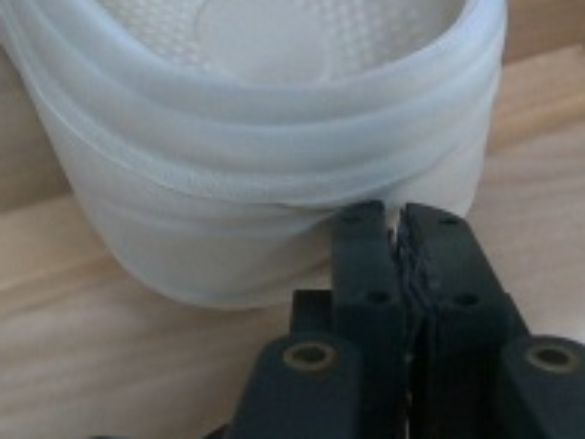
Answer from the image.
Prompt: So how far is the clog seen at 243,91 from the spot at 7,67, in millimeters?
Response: It's about 118 millimeters.

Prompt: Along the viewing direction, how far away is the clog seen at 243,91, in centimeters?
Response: About 9.4 centimeters.

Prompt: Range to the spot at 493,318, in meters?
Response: 0.077 meters, roughly.

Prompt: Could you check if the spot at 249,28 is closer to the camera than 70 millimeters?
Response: no

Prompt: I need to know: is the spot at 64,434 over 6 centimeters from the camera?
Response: yes

